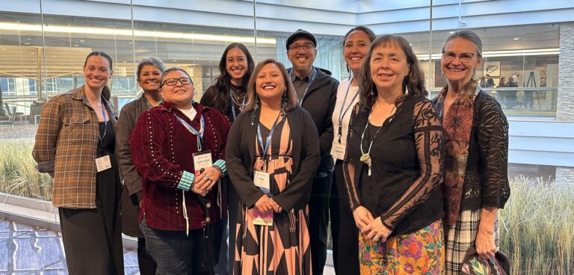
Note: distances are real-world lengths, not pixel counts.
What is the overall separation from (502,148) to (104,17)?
4673 millimetres

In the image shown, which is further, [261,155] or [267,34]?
[267,34]

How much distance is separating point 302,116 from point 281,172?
331mm

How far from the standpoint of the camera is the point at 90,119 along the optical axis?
250 cm

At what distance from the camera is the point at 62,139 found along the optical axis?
97.2 inches

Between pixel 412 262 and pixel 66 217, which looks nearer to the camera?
pixel 412 262

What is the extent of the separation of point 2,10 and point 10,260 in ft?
10.7

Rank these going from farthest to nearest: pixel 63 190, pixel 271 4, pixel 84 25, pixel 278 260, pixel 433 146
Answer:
1. pixel 84 25
2. pixel 271 4
3. pixel 63 190
4. pixel 278 260
5. pixel 433 146

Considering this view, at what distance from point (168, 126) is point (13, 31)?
14.5 ft

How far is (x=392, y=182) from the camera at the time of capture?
1649 millimetres

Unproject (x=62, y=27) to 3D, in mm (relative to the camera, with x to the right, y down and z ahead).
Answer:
(-2782, -1366, 4855)

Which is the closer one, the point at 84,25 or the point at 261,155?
the point at 261,155

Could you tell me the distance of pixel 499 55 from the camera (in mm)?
2729

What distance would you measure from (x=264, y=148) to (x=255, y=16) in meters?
2.14

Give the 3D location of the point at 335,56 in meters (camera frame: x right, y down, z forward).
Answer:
(0.41, -0.67, 3.24)

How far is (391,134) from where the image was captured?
5.37 ft

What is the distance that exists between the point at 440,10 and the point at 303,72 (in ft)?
4.00

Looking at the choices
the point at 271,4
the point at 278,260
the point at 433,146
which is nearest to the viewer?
the point at 433,146

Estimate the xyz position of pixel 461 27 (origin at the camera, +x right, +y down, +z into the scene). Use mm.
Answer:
(1251, -790, 2811)

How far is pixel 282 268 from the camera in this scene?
203 cm

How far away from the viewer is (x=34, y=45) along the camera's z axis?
499 cm

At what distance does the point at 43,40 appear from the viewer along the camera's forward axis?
16.0 ft

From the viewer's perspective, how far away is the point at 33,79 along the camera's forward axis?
5.12 meters
